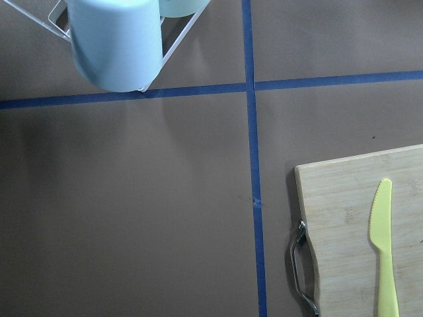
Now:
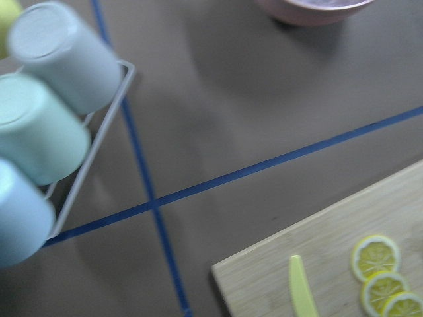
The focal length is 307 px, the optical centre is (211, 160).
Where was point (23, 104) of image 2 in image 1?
out of view
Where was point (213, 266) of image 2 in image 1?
[298, 166]
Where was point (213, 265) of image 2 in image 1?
[298, 165]
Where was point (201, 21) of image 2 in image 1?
out of view
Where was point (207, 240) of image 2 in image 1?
[296, 139]
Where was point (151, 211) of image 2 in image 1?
[245, 93]
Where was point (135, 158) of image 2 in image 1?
[244, 32]
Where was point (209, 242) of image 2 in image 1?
[298, 141]
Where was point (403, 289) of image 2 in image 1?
out of view
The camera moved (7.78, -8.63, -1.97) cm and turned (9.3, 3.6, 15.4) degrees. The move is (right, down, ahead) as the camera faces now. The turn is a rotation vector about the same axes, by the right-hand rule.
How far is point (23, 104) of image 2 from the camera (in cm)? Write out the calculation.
Match in image 1: out of view, so can't triangulate
Depth by eye: about 23.3 cm
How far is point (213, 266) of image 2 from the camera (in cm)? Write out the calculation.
Match in image 1: (298, 166)
Lens distortion: small
Without the rotation = (298, 166) rotated by (-9.3, -3.6, -15.4) degrees = (284, 195)
Parallax in x = 284 - 213 = 71 px
Pixels from centre = 284 - 211 = 73 px
Depth = (focal length * move right - pixels from centre * move ahead) / parallax = (307 * 7.78 - 73 * (-1.97)) / 71 = (2388.46 - (-143.81)) / 71 = 2532.27 / 71 = 35.7 cm
